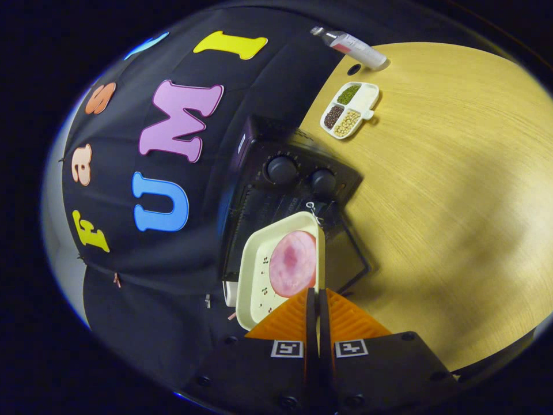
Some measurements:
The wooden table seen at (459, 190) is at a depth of 13 cm.
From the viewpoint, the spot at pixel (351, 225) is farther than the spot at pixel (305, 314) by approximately 20 cm.
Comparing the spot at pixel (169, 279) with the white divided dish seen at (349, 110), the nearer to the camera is the white divided dish seen at (349, 110).
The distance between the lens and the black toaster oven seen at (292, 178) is 24 cm.
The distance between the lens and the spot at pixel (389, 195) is 23 cm.
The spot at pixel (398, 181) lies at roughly 22 cm from the camera.
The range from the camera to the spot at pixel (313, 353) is 6 cm.
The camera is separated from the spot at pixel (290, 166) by 23 cm.
